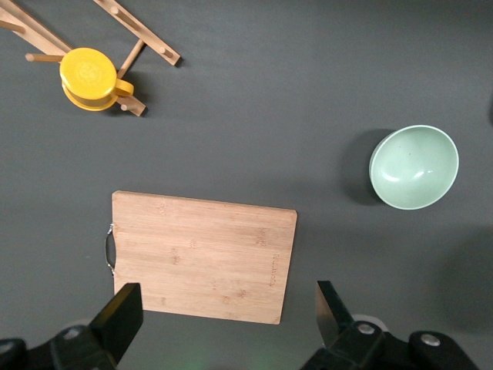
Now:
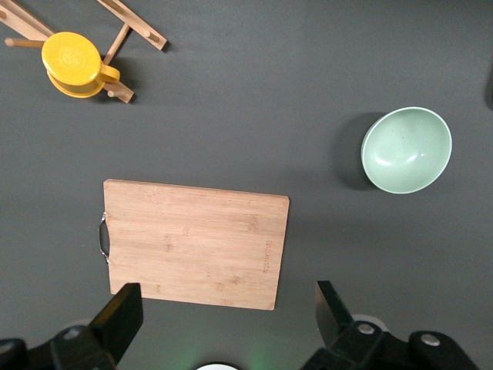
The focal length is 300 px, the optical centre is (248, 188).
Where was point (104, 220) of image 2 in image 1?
[111, 231]
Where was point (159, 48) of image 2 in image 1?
[172, 63]
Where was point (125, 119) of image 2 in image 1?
[135, 132]
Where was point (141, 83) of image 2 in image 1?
[153, 97]
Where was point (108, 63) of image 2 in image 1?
[122, 77]
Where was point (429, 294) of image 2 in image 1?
[435, 309]
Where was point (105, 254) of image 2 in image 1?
[111, 266]
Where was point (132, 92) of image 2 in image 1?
[143, 106]
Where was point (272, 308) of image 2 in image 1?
[277, 322]
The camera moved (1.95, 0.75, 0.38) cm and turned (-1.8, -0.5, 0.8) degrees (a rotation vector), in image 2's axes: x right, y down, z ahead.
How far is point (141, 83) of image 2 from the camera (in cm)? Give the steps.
Match in image 1: (153, 97)
Lens distortion: small
Without the rotation = (153, 97) rotated by (1.8, 0.5, -0.8) degrees = (154, 88)
Parallax in x = 154 - 141 = 13 px
Pixels from centre = 154 - 248 = -94 px
Depth = (focal length * move right - pixels from centre * move ahead) / parallax = (300 * 1.95 - (-94) * 0.38) / 13 = (585 - (-35.72)) / 13 = 620.72 / 13 = 47.7 cm
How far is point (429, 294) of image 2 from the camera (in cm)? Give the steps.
Match in image 1: (435, 309)
Lens distortion: small
Without the rotation = (435, 309) rotated by (1.8, 0.5, -0.8) degrees = (438, 296)
Parallax in x = 438 - 429 = 9 px, too small to triangulate
Estimated depth ~ 58.2 cm
